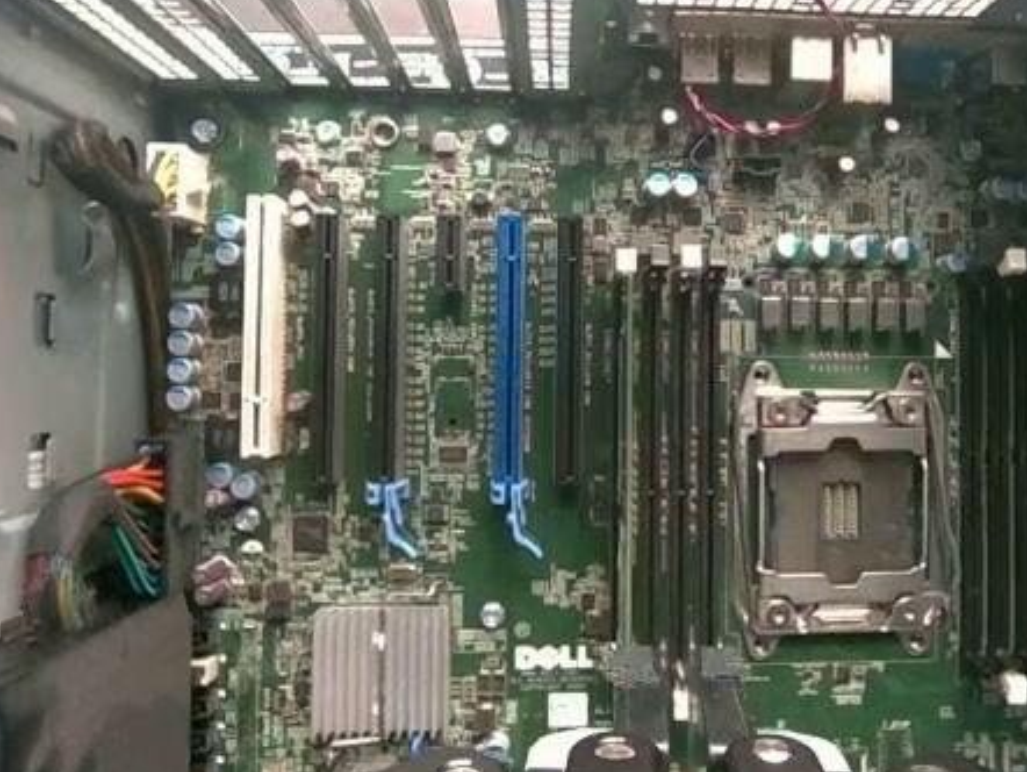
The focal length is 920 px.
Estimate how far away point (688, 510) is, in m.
0.322
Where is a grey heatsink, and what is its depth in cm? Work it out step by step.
Position in the image: (417, 631)
Edges: (414, 605), (414, 733)
Apparent size = 733 − 605 = 128 px
Physical size ≈ 4.3 cm
Distance from the camera = focal length × physical size ÷ apparent size = 920 × 4.3 ÷ 128 = 30.9 cm
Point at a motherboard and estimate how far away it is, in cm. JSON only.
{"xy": [563, 387], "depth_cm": 32.1}
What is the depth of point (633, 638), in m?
0.318
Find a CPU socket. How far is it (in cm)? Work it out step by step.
Position in the image: (842, 487)
Edges: (838, 389), (845, 633)
Apparent size = √((845 − 838)² + (633 − 389)²) = 244 px
Physical size ≈ 8.6 cm
Distance from the camera = focal length × physical size ÷ apparent size = 920 × 8.6 ÷ 244 = 32.4 cm
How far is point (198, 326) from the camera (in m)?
0.312
